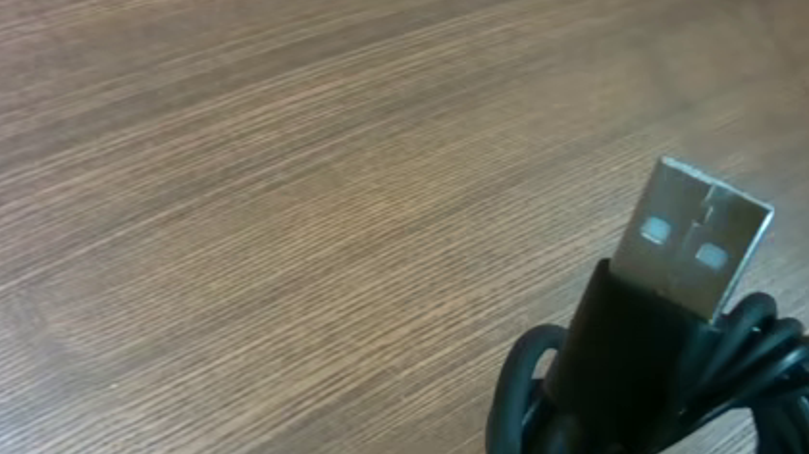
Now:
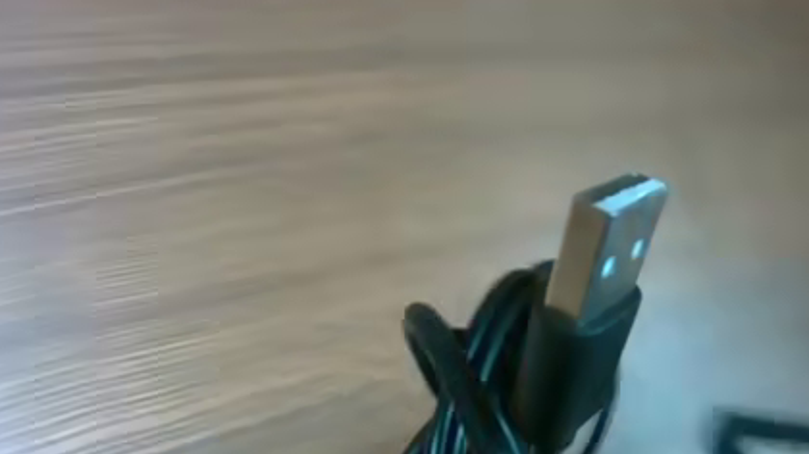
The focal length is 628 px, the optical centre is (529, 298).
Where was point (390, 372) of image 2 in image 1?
[396, 356]
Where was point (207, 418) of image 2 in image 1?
[231, 440]
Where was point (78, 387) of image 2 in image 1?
[103, 437]
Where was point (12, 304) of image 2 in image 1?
[24, 374]
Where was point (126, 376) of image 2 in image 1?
[145, 417]
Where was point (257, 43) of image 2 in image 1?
[193, 69]
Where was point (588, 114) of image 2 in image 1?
[546, 52]
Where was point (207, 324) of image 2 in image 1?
[210, 351]
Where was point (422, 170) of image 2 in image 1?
[387, 151]
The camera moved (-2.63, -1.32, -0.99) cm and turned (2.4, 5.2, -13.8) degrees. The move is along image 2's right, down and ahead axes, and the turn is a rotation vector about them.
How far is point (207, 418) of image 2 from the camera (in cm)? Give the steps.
Match in image 1: (231, 440)
Lens distortion: small
Corrected for the turn = (231, 440) rotated by (-2.4, -5.2, 13.8) degrees = (125, 389)
Parallax in x = 125 − 207 = -82 px
Pixels from centre = 125 − 529 = -404 px
Depth = (focal length × move right − pixels from centre × move ahead) ÷ parallax = (628 × (-2.63) − (-404) × (-0.99)) ÷ (-82) = (-1651.64 − 399.96) ÷ (-82) = -2051.6 ÷ (-82) = 25.0 cm
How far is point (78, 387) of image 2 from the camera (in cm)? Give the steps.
Match in image 1: (103, 437)
Lens distortion: small
Corrected for the turn = (103, 437) rotated by (-2.4, -5.2, 13.8) degrees = (-16, 354)
Parallax in x = -16 − 78 = -94 px
Pixels from centre = -16 − 529 = -545 px
Depth = (focal length × move right − pixels from centre × move ahead) ÷ parallax = (628 × (-2.63) − (-545) × (-0.99)) ÷ (-94) = (-1651.64 − 539.55) ÷ (-94) = -2191.19 ÷ (-94) = 23.3 cm
